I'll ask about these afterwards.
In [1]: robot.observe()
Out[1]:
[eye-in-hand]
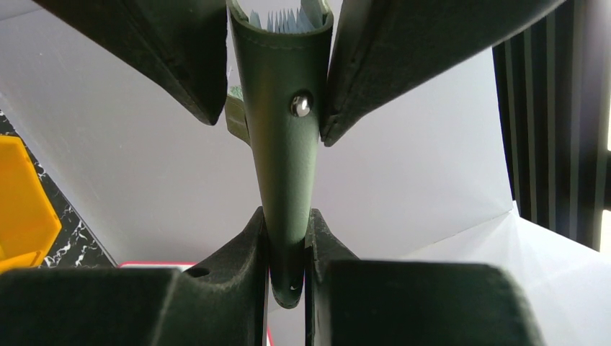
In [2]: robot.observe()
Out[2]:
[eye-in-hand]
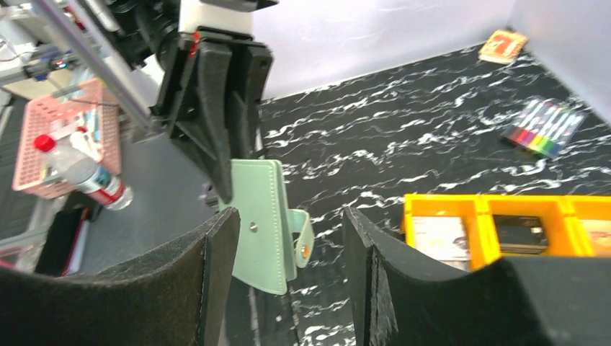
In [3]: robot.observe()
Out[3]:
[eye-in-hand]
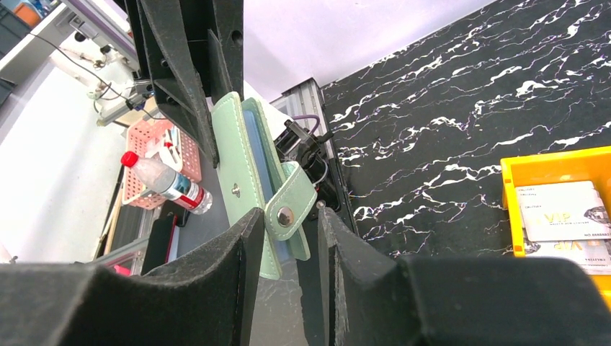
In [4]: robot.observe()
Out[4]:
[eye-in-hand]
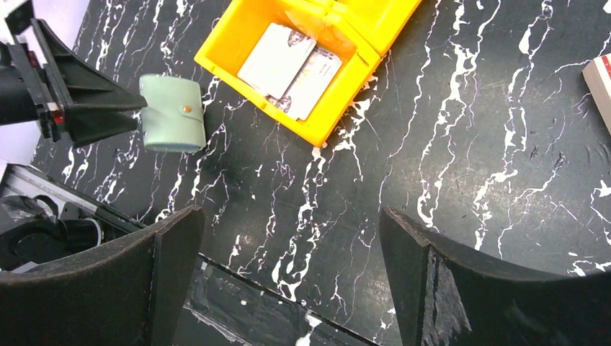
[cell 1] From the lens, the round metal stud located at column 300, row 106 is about 2.9 in away.
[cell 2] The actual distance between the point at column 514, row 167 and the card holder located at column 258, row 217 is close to 23.1 in.
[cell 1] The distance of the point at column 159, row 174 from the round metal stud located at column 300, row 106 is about 25.8 in.
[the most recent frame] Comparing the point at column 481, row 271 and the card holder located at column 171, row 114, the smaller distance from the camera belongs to the point at column 481, row 271.
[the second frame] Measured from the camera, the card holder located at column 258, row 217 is 9.5 in away.
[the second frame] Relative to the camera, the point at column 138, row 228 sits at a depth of 27.2 in.
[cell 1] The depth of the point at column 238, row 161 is 26.9 in.
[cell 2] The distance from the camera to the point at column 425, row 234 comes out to 21.6 in.
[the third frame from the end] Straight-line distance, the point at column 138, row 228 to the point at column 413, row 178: 23.8 in.
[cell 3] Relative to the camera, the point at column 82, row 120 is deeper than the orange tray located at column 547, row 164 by 84.9 in.
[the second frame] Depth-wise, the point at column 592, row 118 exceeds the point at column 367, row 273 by 22.0 in.
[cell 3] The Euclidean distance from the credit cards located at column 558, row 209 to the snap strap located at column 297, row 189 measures 16.0 in.
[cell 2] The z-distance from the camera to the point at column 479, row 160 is 25.0 in.
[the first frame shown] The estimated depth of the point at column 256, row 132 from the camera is 3.2 in.
